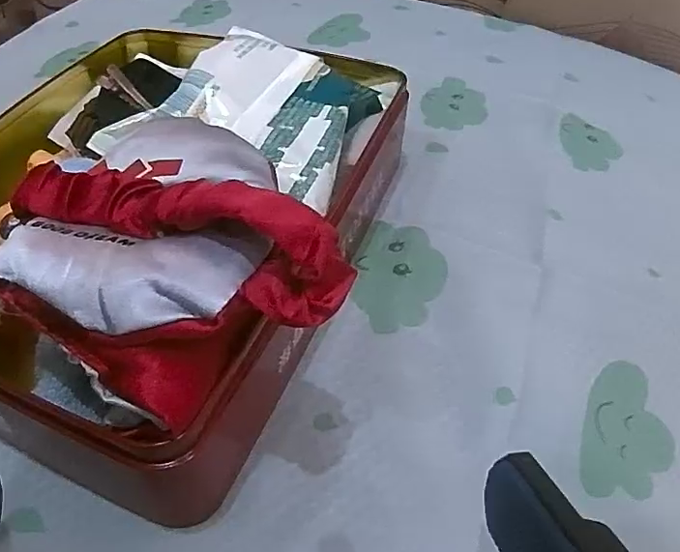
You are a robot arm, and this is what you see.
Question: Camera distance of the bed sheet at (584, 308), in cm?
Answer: 25cm

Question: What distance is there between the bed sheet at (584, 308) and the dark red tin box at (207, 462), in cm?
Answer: 18cm

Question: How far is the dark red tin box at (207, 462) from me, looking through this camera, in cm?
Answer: 15cm

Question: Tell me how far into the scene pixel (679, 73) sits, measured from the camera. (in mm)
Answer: 447mm

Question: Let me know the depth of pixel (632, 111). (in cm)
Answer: 39cm

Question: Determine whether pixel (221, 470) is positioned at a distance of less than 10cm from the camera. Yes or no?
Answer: no

